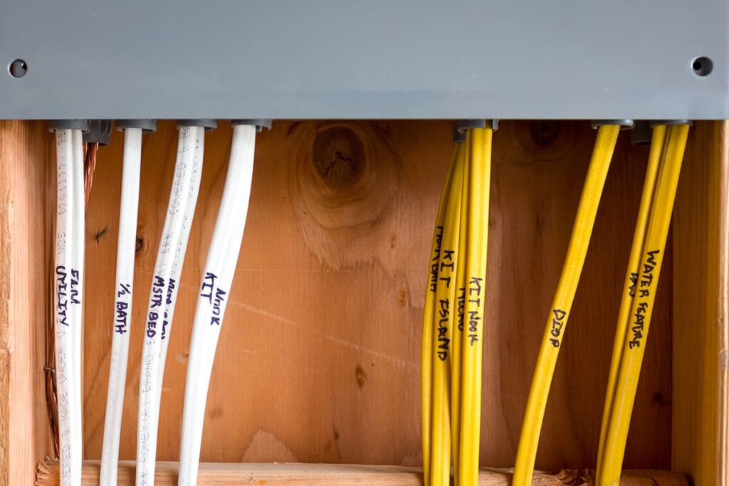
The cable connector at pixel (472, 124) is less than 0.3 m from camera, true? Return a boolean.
False
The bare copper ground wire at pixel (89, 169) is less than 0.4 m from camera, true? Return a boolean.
False
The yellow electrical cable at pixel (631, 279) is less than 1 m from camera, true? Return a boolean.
True
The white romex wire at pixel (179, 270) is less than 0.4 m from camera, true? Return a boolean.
False
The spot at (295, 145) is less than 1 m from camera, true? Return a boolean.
True
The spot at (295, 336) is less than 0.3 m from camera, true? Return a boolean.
False
